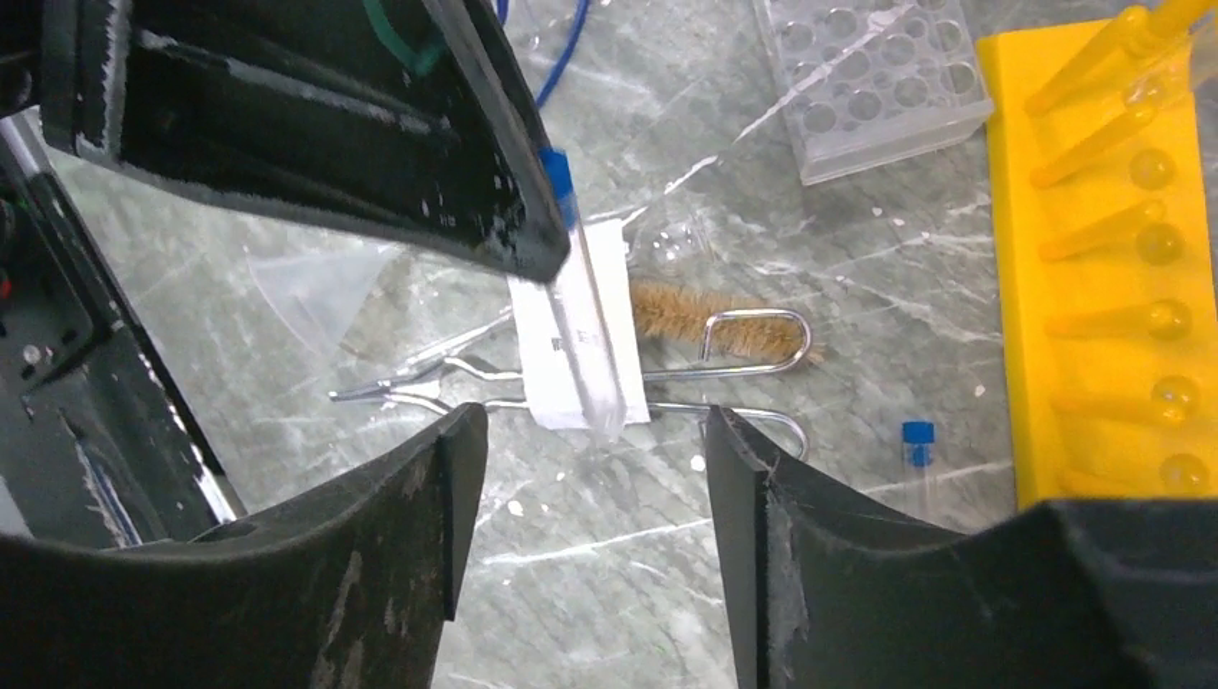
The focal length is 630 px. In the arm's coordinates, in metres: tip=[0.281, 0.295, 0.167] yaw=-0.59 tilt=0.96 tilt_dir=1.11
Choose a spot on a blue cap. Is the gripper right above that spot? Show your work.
Blue cap: pixel (915, 429)
Spot straight below the gripper: (667, 405)
Error right in the picture: about 0.111 m
Error up in the picture: about -0.011 m
Picture right, in the arm's axes = (cos(yaw), sin(yaw)) = (cos(-0.59), sin(-0.59)) = (0.831, -0.556)
Picture up, in the arm's axes = (-sin(yaw), cos(yaw)) = (0.556, 0.831)
Move = error right * picture right + error up * picture up = 0.111 * (0.831, -0.556) + (-0.011) * (0.556, 0.831) = (0.086, -0.071) m
Target = tip + move = (0.281, 0.295) + (0.086, -0.071) = (0.367, 0.224) m
Length of the move = sqrt(0.086^2 + (-0.071)^2) = 0.112 m
Lined up (within 0.02 m)? 0.112 >= 0.02, so no
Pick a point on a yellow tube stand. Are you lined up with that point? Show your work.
Yellow tube stand: pixel (1102, 230)
Spot straight below the gripper: (667, 405)
Error right in the picture: about 0.185 m
Error up in the picture: about 0.074 m
Picture right, in the arm's axes = (cos(yaw), sin(yaw)) = (cos(-0.59), sin(-0.59)) = (0.831, -0.556)
Picture up, in the arm's axes = (-sin(yaw), cos(yaw)) = (0.556, 0.831)
Move = error right * picture right + error up * picture up = 0.185 * (0.831, -0.556) + 0.074 * (0.556, 0.831) = (0.195, -0.041) m
Target = tip + move = (0.281, 0.295) + (0.195, -0.041) = (0.476, 0.254) m
Length of the move = sqrt(0.195^2 + (-0.041)^2) = 0.199 m
Lined up (within 0.02 m)? 0.199 >= 0.02, so no
